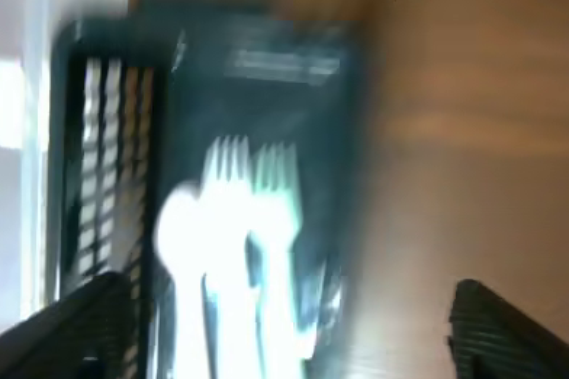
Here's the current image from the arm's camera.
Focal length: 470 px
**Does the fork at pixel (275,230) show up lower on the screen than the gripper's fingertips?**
no

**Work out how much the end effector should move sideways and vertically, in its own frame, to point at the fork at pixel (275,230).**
9 millimetres left / 90 millimetres down

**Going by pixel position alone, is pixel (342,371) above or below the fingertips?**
below

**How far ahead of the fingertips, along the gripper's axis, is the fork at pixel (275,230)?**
156 millimetres

